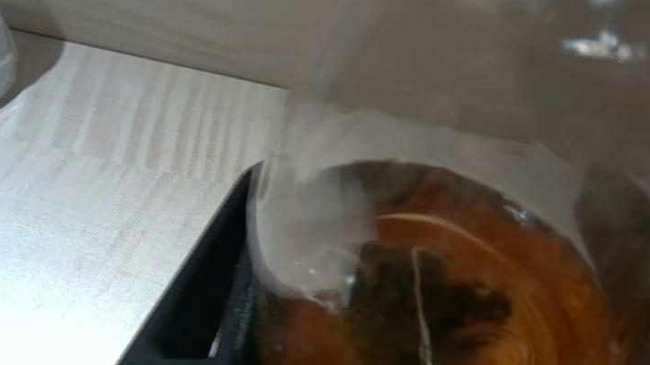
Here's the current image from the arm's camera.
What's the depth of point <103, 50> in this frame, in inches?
~13.1 inches
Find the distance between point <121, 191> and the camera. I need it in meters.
~0.279 meters
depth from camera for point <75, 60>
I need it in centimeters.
~32.6 centimeters
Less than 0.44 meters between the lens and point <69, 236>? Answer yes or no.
Yes
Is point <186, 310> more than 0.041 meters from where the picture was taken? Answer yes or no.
Yes
